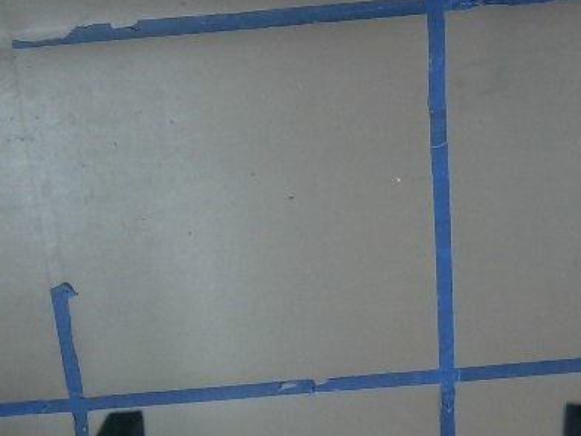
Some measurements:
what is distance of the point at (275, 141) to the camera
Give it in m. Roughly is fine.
Approx. 0.42 m.
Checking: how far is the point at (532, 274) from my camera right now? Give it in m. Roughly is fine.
Approx. 0.44 m.
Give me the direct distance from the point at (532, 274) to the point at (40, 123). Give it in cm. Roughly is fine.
Approx. 32 cm.
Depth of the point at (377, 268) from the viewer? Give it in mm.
Approx. 443 mm.
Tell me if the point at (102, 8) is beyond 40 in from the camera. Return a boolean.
False
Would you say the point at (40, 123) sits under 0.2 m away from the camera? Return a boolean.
False
